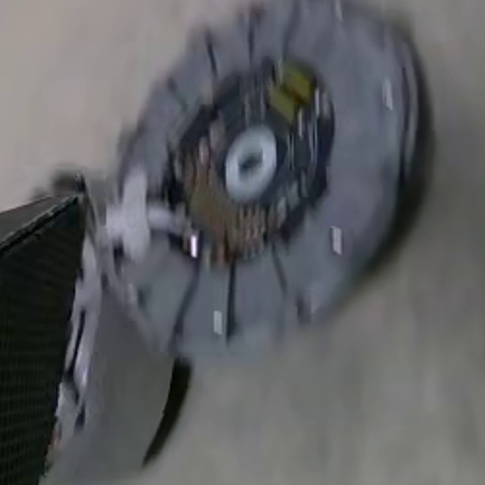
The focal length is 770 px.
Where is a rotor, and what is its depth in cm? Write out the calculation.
Location: (261, 165)
Opposite edges: (145, 333), (383, 16)
Span in the image = sqrt((383 - 145)^2 + (333 - 16)^2) = 396 px
Actual span: about 8.5 cm
Distance = focal length * actual span / span in the image = 770 * 8.5 / 396 = 16.5 cm
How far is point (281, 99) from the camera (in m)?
0.156
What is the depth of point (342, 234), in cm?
13.7
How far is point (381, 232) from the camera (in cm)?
13.5
